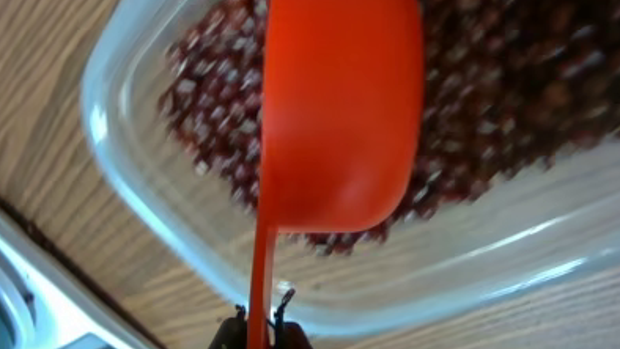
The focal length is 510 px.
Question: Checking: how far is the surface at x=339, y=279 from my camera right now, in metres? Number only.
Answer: 0.171

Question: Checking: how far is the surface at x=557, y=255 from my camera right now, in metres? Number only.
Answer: 0.133

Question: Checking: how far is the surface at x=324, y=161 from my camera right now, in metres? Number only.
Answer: 0.093

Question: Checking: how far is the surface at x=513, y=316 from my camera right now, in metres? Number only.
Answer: 0.237

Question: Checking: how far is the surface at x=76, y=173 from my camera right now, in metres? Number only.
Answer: 0.272

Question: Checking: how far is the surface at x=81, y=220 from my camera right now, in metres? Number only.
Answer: 0.293

